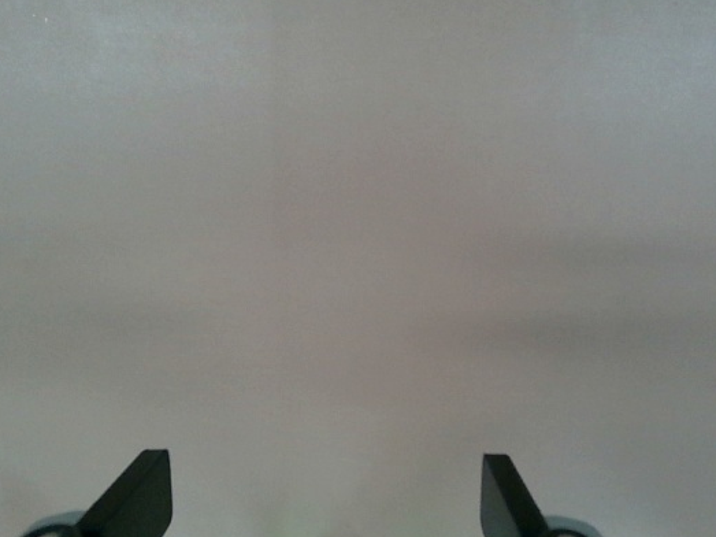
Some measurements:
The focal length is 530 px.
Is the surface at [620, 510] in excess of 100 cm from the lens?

No

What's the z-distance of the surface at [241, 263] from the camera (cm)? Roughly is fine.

58

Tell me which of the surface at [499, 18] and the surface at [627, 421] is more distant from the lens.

surface at [627, 421]

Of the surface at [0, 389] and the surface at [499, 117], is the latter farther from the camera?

No

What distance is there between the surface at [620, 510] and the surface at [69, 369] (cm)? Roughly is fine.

70

